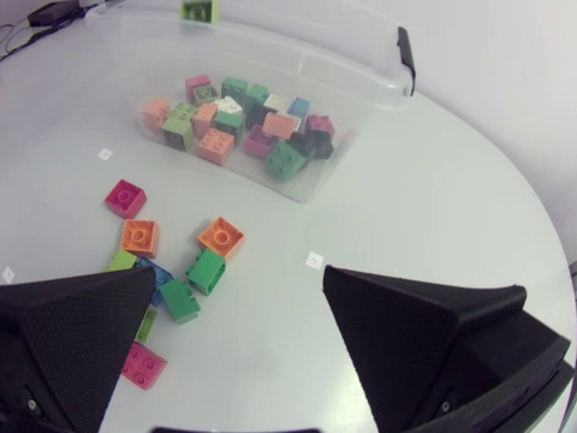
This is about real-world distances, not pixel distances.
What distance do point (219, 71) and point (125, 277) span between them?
166mm

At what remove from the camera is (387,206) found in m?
0.33

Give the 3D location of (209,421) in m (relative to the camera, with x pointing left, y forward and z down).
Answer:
(0.058, 0.179, 0.178)

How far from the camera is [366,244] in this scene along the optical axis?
11.57 inches

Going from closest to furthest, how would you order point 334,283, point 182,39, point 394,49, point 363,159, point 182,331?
point 334,283 < point 182,39 < point 394,49 < point 182,331 < point 363,159

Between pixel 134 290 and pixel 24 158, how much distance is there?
1.255 ft

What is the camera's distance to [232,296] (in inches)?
9.41

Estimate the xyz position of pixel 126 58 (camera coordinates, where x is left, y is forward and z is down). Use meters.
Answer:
(0.142, 0.186, -0.145)

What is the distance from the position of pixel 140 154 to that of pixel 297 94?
0.22 m

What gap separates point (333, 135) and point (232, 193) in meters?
0.14

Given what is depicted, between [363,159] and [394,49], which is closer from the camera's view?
[394,49]

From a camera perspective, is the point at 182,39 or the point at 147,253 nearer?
the point at 182,39

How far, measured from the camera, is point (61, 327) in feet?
0.12

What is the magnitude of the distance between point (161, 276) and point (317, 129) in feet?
0.58

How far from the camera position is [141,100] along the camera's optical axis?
0.24 metres

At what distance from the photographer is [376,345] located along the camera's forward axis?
70 millimetres

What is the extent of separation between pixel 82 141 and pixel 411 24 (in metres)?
0.61

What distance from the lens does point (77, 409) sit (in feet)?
0.12

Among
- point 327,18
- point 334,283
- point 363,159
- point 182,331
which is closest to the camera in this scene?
point 334,283

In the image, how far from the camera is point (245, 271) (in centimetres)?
25.3

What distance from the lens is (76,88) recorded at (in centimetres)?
33.0

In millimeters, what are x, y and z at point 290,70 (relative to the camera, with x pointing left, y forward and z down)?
(-4, 150, -88)

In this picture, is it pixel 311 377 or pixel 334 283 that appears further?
pixel 311 377
